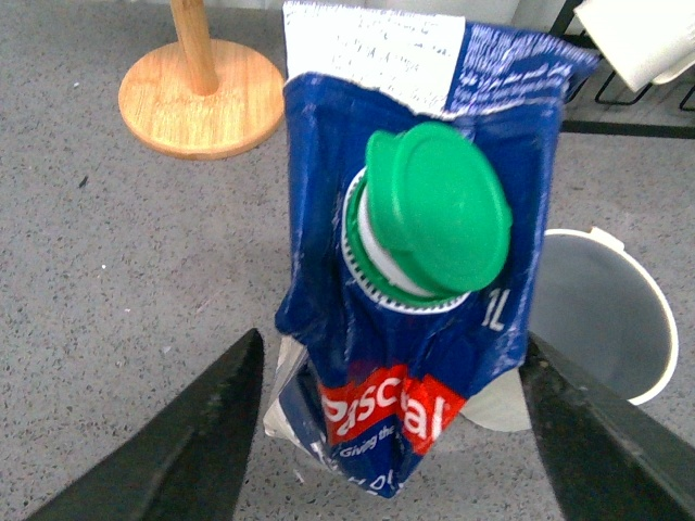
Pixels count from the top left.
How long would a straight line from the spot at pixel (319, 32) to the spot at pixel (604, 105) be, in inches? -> 16.7
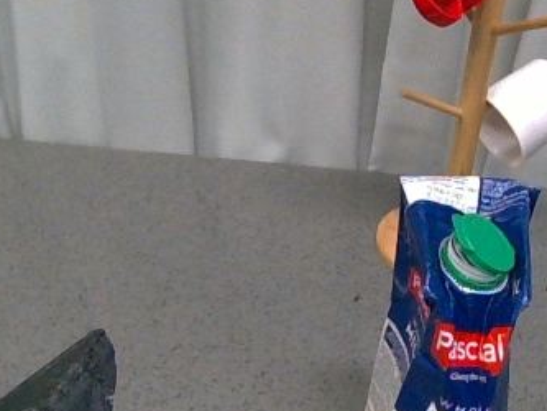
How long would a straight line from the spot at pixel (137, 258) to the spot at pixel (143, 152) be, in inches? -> 8.1
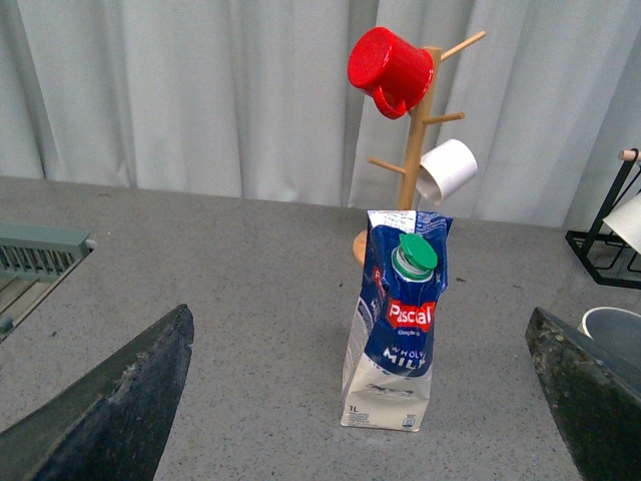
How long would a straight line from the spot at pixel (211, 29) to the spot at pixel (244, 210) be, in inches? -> 11.2
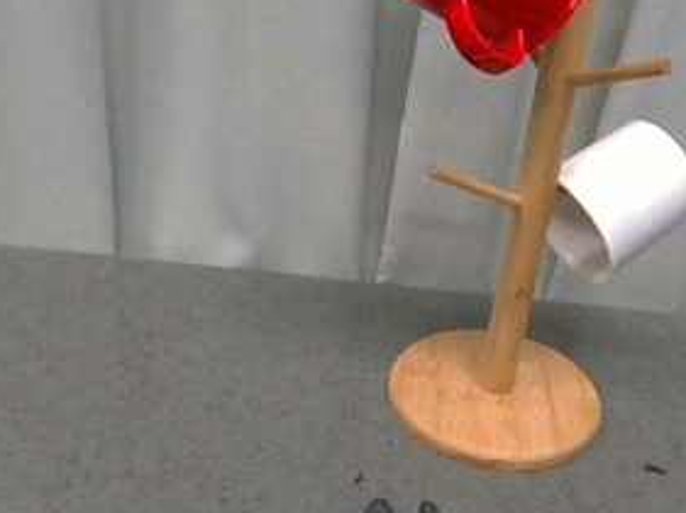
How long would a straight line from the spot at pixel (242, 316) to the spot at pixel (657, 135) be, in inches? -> 11.4
